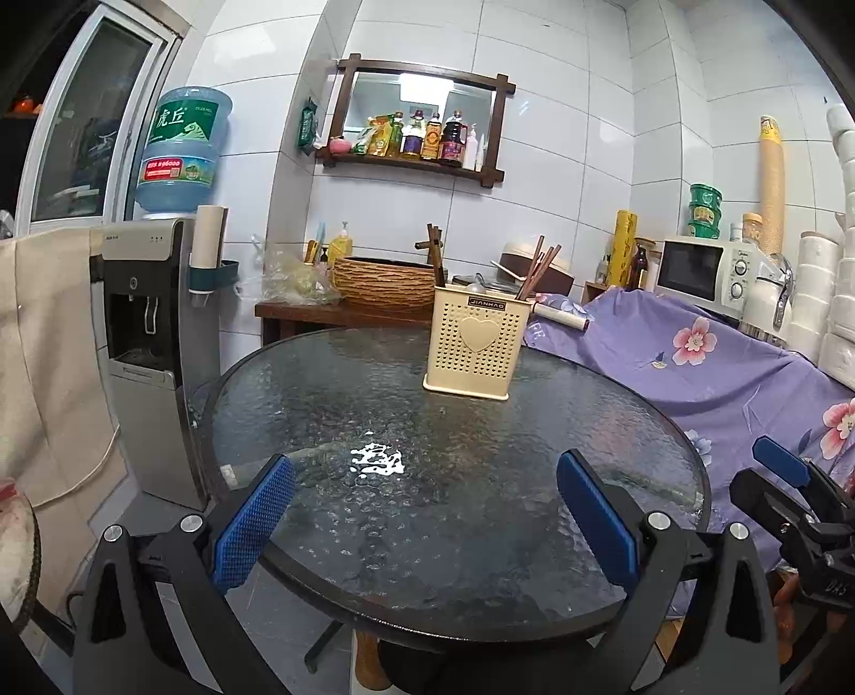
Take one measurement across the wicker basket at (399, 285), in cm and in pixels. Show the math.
Actual span ≈ 13.8 cm
Opposite edges: (380, 306), (385, 260)
Span in pixels = √((385 − 380)² + (306 − 260)²) = 46 px
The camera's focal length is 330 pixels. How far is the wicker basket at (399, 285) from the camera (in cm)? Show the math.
Distance from the camera = focal length × actual span / span in pixels = 330 × 13.8 / 46 = 99.0 cm
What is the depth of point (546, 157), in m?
1.195
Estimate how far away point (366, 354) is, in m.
0.617
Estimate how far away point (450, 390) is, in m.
0.496
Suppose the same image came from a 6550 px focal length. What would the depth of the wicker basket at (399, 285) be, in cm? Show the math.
Distance from the camera = focal length × actual span / span in pixels = 6550 × 13.8 / 46 = 1965.0 cm
